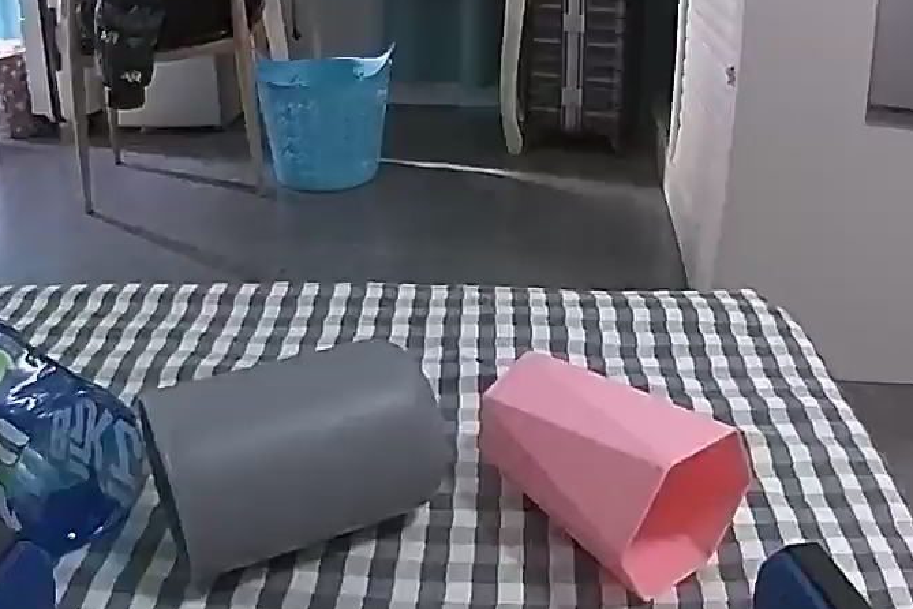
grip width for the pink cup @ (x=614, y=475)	0.058 meters
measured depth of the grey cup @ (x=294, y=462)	0.283 meters
